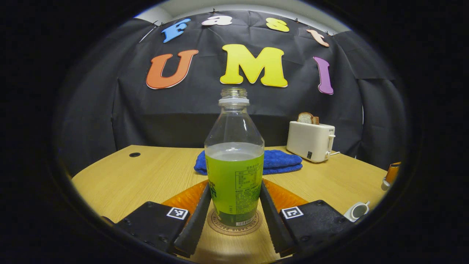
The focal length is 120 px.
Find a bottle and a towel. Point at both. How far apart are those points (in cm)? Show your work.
Bottle: pixel (235, 140), depth: about 9.3 cm
Towel: pixel (282, 162), depth: about 29.7 cm
Difference in the image plane: about 15.6 cm
Depth difference = 29.7 - 9.3 = 20.4 cm
Straight-line distance = sqrt(difference in the image plane^2 + depth difference^2) = sqrt(15.6^2 + 20.4^2) = 25.7 cm
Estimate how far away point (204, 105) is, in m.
0.447
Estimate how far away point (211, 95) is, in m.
0.443
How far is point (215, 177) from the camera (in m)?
0.096
